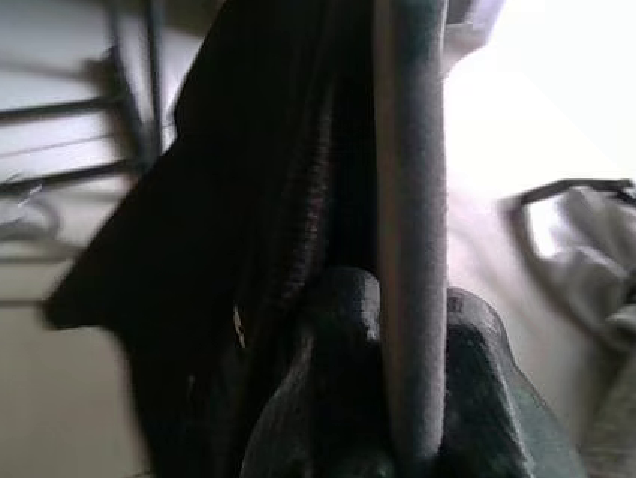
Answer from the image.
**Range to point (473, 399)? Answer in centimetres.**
6.1

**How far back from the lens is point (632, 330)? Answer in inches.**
18.0

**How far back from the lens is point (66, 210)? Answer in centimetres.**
89.6

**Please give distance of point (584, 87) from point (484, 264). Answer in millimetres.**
276

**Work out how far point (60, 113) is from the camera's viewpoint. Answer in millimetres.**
981

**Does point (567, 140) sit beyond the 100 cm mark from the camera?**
no

